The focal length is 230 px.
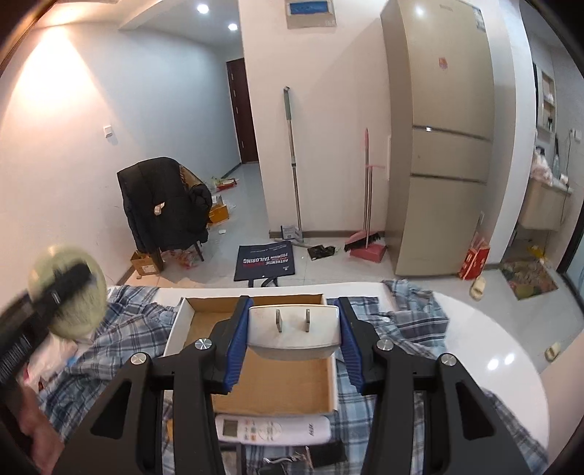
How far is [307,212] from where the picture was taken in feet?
5.65

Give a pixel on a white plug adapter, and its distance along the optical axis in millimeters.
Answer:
(294, 329), 97 millimeters

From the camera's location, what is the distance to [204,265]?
1.70m

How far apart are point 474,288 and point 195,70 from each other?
4026 millimetres

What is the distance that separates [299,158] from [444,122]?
0.99m

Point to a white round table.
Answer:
(504,344)

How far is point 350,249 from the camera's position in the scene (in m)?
1.57

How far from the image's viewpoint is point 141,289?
44.1 cm

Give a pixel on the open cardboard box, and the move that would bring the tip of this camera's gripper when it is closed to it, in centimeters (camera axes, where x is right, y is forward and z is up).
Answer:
(256, 376), offset (-5.1, 14.6, -15.1)

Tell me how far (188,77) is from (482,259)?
3.78m

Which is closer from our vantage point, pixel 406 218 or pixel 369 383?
pixel 369 383

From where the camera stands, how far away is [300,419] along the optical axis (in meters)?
0.21

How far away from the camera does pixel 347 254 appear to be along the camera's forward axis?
1.62 meters

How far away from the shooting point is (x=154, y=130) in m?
1.86

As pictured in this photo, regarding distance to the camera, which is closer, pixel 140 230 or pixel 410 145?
pixel 410 145

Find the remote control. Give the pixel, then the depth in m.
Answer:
(272, 429), 0.201 m

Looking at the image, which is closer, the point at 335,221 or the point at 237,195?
the point at 335,221

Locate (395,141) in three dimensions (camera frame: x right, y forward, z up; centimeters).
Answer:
(64.2, 117.6, 63.5)

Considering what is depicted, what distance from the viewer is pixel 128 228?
1661 millimetres

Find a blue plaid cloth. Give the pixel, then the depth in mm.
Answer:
[420,318], 289 mm

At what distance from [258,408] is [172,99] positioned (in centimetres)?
298.7

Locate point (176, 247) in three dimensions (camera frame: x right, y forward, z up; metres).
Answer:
(-0.803, 1.430, -0.027)
